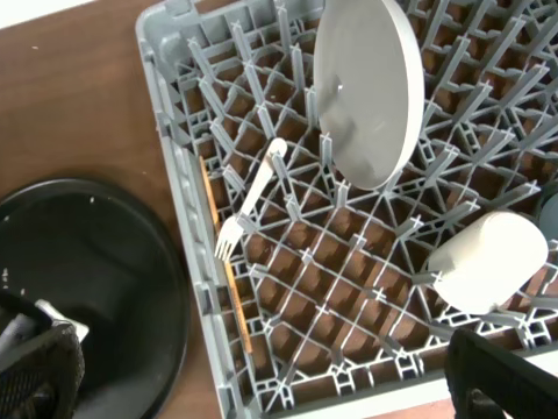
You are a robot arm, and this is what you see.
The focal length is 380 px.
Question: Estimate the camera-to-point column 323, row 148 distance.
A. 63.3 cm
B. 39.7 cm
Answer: B

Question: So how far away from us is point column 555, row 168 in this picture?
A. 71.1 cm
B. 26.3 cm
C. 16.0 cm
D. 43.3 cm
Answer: D

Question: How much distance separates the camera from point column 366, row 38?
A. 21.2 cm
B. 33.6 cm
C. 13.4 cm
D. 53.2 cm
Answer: B

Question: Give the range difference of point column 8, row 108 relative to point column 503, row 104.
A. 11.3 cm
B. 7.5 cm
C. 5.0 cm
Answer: A

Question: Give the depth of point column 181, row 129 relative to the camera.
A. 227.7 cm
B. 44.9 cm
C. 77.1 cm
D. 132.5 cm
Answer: B

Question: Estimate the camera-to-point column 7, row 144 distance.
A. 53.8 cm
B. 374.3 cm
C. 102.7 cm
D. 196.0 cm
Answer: A

